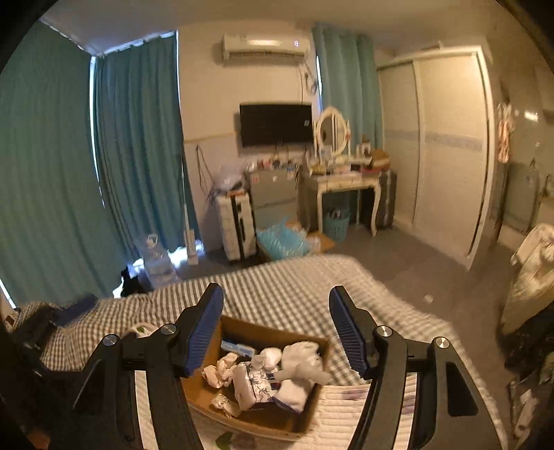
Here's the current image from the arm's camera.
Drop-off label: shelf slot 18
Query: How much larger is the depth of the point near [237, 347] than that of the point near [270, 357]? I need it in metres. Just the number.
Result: 0.07
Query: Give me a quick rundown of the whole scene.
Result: It's a bedroom, with a shallow brown box of mixed items sitting on a striped bed cover between two black gripper fingers. Behind it are long curtains, a wall-mounted screen under an air conditioner, and a pale dressing table with a mirror. A white sliding-door wardrobe stands on the right.
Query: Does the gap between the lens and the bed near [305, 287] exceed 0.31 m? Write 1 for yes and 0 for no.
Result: 1
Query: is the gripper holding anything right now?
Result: No, the fingers are open with nothing gripped between them.
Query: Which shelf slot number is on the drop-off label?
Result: The label says shelf slot 18.
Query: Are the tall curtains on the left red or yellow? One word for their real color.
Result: Teal
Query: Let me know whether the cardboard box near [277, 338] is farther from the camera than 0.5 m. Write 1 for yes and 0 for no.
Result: 0
